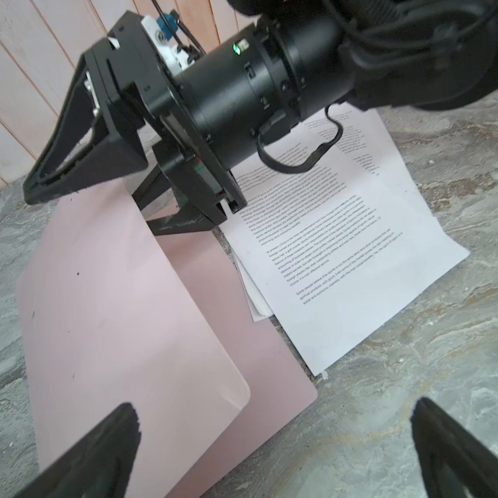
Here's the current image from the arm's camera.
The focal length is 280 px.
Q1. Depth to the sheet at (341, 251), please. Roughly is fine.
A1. 13 in.

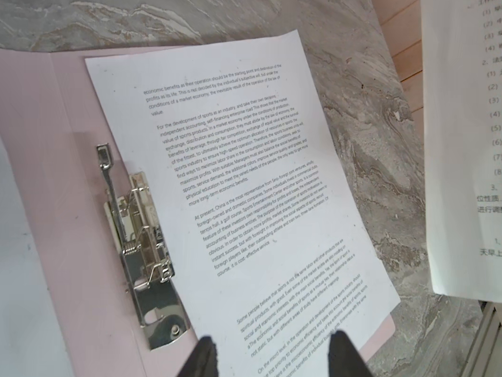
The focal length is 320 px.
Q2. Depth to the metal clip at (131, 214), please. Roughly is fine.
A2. 9 in.

